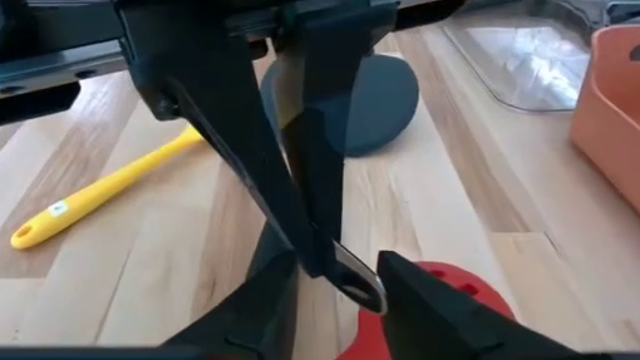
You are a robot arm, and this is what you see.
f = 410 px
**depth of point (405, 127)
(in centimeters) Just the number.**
32.5

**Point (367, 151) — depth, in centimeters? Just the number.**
31.7

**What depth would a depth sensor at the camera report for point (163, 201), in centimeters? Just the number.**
27.3

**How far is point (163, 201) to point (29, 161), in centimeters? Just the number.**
12.3

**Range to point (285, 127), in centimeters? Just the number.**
14.1

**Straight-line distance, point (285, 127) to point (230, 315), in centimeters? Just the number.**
8.5

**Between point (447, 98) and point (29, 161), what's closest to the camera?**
point (29, 161)

